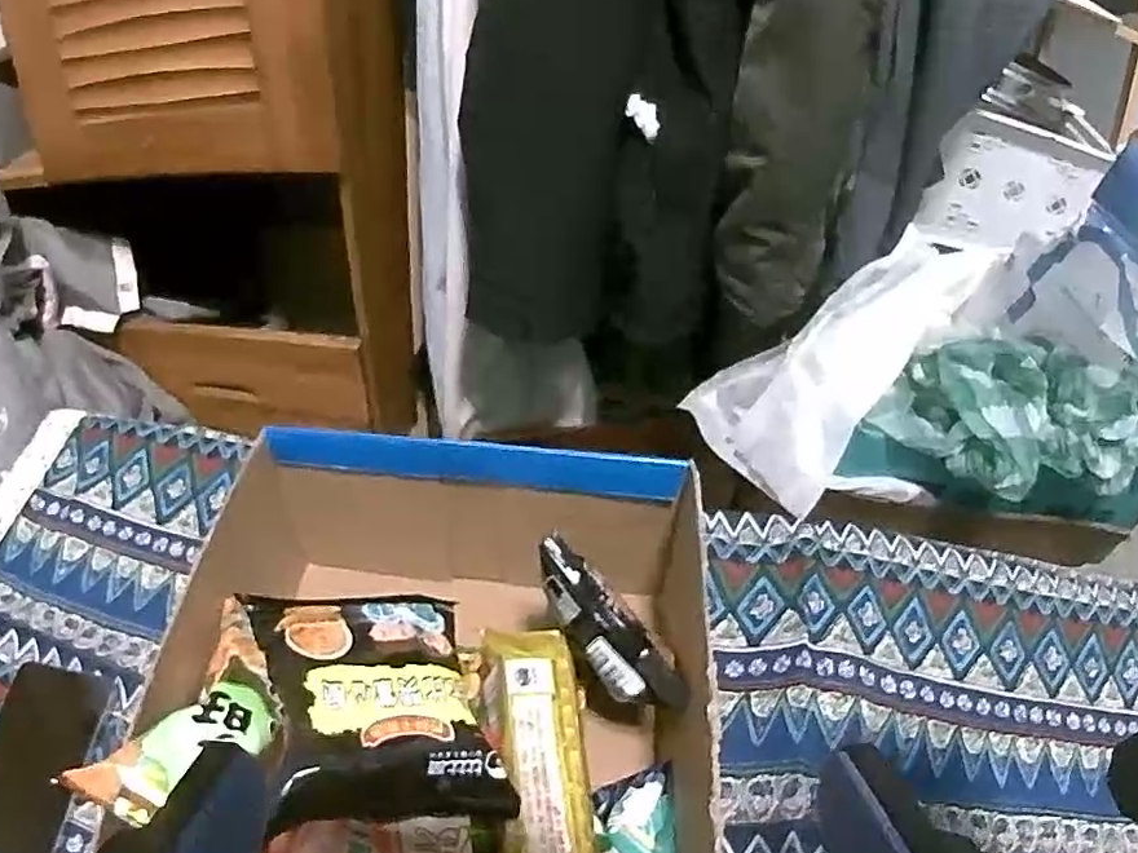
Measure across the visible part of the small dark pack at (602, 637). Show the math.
True size ≈ 8.4 cm
Edge pixels: (539, 557), (656, 706)
Size in pixels = √((656 − 539)² + (706 − 557)²) = 189 px
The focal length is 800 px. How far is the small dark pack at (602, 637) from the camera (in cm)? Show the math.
Depth = focal length × true size / size in pixels = 800 × 8.4 / 189 = 35.6 cm
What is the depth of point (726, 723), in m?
0.412
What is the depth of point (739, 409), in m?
0.625
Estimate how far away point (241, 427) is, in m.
0.962
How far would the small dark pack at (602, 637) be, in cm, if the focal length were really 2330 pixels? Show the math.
Depth = focal length × true size / size in pixels = 2330 × 8.4 / 189 = 103.6 cm
